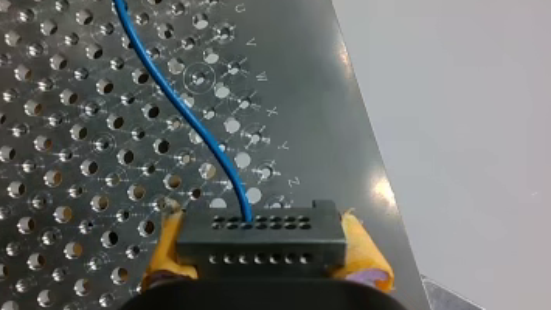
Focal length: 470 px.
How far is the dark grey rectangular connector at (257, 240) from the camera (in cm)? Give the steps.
True size ~ 3.8 cm
Edges: (177, 241), (343, 239)
Size in pixels = sqrt((343 - 177)**2 + (241 - 239)**2) = 166 px
Distance = focal length * true size / size in pixels = 470 * 3.8 / 166 = 10.8 cm
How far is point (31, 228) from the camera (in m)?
0.250
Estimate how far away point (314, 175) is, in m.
0.252
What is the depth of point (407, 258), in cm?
24.9
